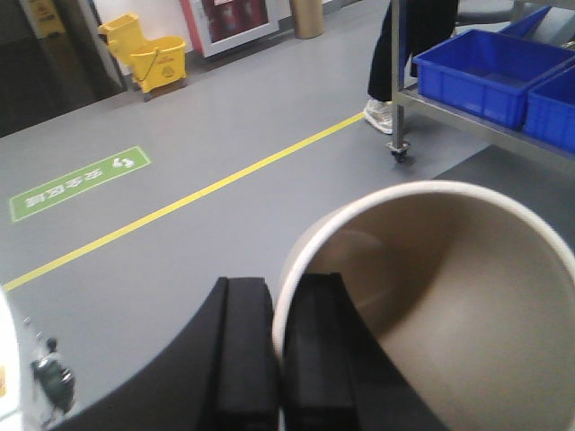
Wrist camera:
Operator: please estimate depth for the surface at (405,292)
Robot: 17 centimetres
Operator: Could you tell me how far apart the surface at (379,92) and the surface at (405,292) really are?
Robot: 215 centimetres
Operator: Need depth of the surface at (435,95) from the camera.
Robot: 173 centimetres
Operator: The surface at (379,92) — depth?
Robot: 221 centimetres
Operator: What distance is there between the surface at (255,118) and the surface at (435,95)?
Robot: 122 centimetres
